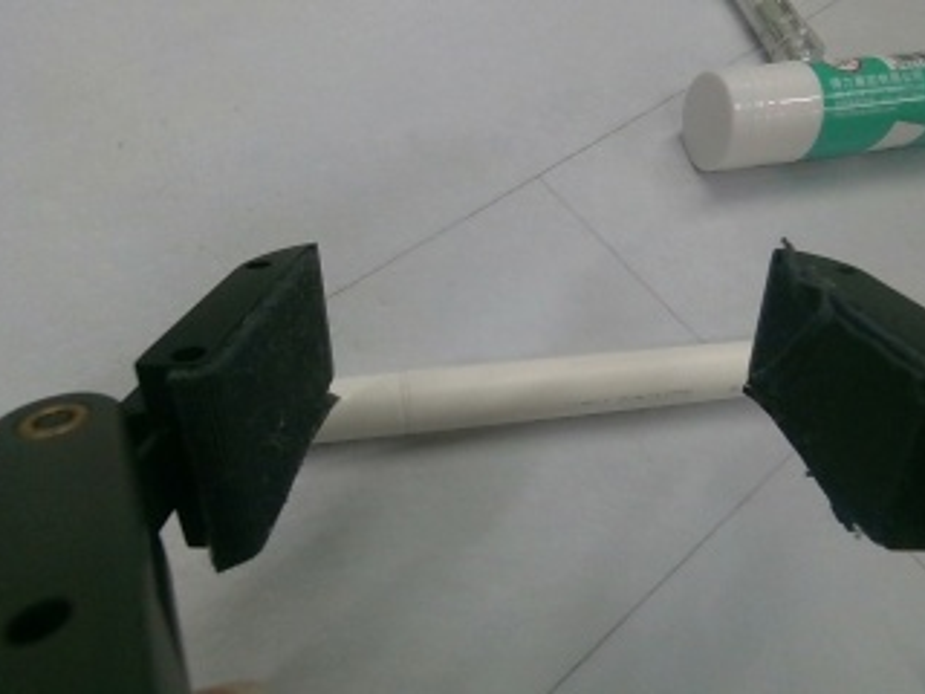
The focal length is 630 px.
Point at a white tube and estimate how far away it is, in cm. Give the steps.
Location: (426, 400)
Opposite edges: (530, 363), (536, 418)
Apparent size = √((536 - 530)² + (418 - 363)²) = 55 px
Physical size ≈ 1.2 cm
Depth = focal length · physical size / apparent size = 630 · 1.2 / 55 = 13.7 cm
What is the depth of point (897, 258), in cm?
16.7
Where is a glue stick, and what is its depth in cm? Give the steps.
Location: (781, 111)
Opposite edges: (860, 59), (871, 148)
Apparent size = √((871 - 860)² + (148 - 59)²) = 90 px
Physical size ≈ 2.3 cm
Depth = focal length · physical size / apparent size = 630 · 2.3 / 90 = 16.1 cm
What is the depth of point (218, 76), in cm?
17.2
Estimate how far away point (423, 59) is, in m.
0.183
